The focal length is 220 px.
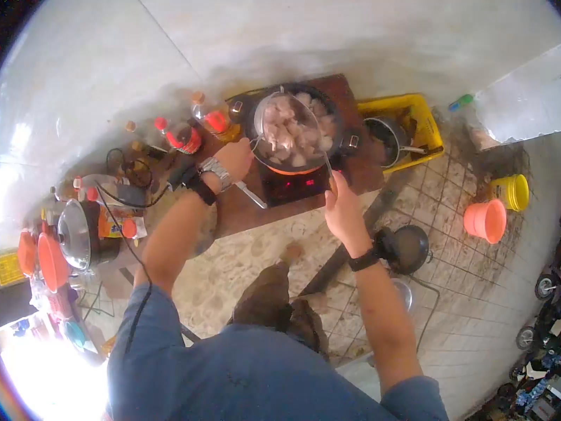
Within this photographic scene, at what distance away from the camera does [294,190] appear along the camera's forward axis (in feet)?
2.442

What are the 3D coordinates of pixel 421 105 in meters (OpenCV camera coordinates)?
(0.956, -0.735, 1.114)

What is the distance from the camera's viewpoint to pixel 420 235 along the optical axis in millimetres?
1331

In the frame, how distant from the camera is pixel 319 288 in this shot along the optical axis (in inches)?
54.29

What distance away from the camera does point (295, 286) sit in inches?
54.06

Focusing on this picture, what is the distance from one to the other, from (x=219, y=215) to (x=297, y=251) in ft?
2.274

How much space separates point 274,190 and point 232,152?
0.333 m

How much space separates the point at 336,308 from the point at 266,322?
1.033m

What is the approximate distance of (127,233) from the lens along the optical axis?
2.359 ft

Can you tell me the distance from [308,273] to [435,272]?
1.036m

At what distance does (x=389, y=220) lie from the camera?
1350 mm

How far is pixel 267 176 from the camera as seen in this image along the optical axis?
2.448 feet

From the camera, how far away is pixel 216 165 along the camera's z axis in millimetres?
376

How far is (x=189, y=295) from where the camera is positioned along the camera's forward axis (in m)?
1.416

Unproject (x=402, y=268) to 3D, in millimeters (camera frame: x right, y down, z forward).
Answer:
(851, 412, 1302)

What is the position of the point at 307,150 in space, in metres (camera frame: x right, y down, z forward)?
(0.074, -0.169, 0.590)
